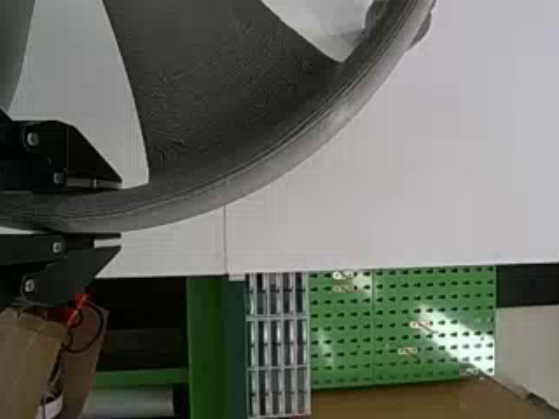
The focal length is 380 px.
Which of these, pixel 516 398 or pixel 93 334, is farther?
pixel 516 398

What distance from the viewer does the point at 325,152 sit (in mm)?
485

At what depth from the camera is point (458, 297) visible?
1.405m

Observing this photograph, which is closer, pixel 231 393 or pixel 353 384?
pixel 231 393

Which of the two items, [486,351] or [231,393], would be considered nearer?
[231,393]

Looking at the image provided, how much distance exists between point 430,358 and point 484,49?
3.983 feet

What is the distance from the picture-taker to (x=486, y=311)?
4.663ft

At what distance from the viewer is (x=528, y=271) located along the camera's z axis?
4.895 feet

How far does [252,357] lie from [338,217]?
2.755 ft

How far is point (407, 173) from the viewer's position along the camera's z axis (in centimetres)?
49.7

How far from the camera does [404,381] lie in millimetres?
1389

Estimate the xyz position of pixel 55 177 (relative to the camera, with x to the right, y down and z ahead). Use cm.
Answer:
(-7.2, -1.0, 12.0)

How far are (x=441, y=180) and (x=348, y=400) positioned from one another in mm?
1044

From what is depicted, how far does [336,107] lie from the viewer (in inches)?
4.81

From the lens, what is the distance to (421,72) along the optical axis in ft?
1.624

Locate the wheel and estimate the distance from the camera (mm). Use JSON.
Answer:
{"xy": [198, 187], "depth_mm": 124}

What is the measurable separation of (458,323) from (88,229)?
1535 millimetres

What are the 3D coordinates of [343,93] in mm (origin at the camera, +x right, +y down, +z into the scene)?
(20, -37, 122)
